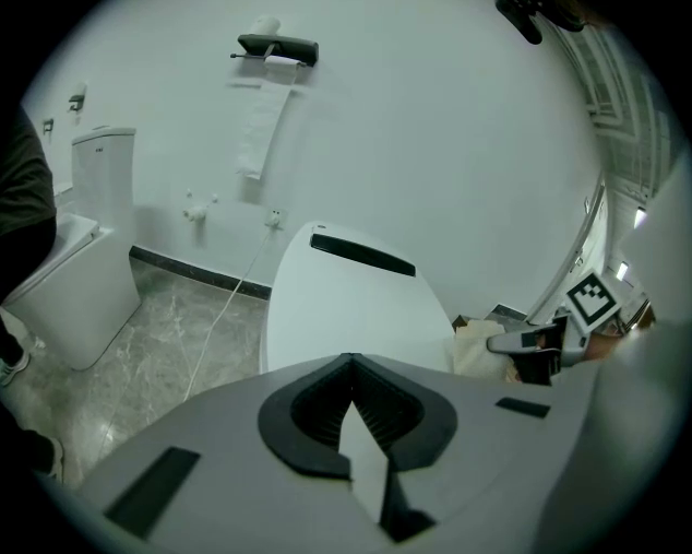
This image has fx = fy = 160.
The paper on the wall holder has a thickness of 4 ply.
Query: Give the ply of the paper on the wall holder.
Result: The paper on the wall holder is 4 ply.
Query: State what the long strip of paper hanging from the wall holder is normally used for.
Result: It is toilet paper, normally used for wiping and cleaning oneself after using the toilet.
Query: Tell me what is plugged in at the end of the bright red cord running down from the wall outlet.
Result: The cord running down from the wall outlet is white, not bright red, and what its lower end connects to can't be seen.
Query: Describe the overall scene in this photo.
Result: This is a fisheye view of a bathroom-like space with pale walls and a grey, marbled tile floor. A white toilet fixture is in the middle, and another toilet stands to the left beside a partly visible person in dark clothes. A gripper fills the bottom of the view, and a device with a black-and-white square marker is on the right.
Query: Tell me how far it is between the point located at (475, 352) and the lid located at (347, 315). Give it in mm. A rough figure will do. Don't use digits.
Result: two hundred nine millimetres
